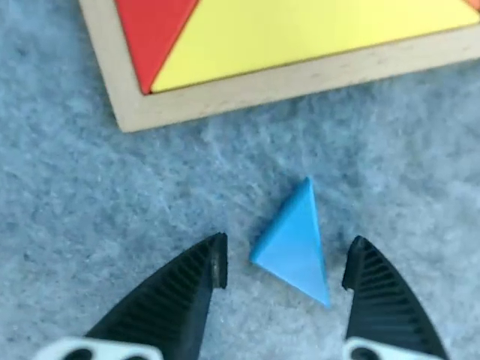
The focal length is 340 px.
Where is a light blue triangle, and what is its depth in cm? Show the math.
Location: (287, 250)
Opposite edges: (251, 252), (320, 242)
Apparent span = √((320 - 251)² + (252 - 242)²) = 70 px
Physical span ≈ 2.4 cm
Distance from the camera = focal length · physical span / apparent span = 340 · 2.4 / 70 = 11.7 cm
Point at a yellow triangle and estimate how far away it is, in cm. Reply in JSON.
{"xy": [230, 37], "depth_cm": 9.3}
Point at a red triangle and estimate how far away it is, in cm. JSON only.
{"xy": [152, 22], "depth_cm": 9.2}
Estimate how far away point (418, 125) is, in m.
0.111
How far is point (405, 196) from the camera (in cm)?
11.7
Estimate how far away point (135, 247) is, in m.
0.120
